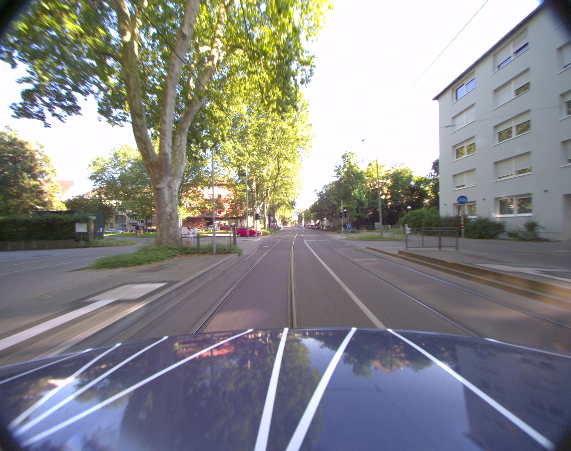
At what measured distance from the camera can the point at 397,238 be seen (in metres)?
16.1

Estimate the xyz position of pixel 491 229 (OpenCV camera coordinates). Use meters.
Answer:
(14.86, 0.14, 14.53)

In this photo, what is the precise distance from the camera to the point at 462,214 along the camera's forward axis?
19372mm

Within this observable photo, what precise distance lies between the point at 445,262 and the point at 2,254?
2638 centimetres

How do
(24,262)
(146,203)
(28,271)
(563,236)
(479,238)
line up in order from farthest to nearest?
(146,203)
(479,238)
(563,236)
(24,262)
(28,271)

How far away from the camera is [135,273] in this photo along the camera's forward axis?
6.22 metres

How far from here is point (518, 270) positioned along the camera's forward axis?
19.0 feet

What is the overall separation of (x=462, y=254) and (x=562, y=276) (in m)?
3.23

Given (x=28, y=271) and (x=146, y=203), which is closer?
(x=28, y=271)

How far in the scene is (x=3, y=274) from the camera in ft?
25.0

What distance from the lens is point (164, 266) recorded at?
718 centimetres

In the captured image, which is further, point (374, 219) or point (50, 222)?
point (374, 219)

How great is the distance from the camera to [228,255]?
873 cm

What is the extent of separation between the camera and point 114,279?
5574 millimetres

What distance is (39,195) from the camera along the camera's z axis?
94.0 ft

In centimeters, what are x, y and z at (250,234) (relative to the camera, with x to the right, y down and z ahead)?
(-546, 97, 3045)

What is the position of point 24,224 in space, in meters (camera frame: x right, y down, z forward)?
(-21.23, -0.22, 16.25)

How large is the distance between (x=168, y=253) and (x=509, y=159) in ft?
75.8

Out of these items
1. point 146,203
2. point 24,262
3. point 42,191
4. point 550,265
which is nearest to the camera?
point 550,265

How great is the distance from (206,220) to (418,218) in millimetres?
61879

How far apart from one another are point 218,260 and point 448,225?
20.3 metres

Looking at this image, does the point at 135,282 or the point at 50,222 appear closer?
the point at 135,282

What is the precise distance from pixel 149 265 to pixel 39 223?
17310 mm
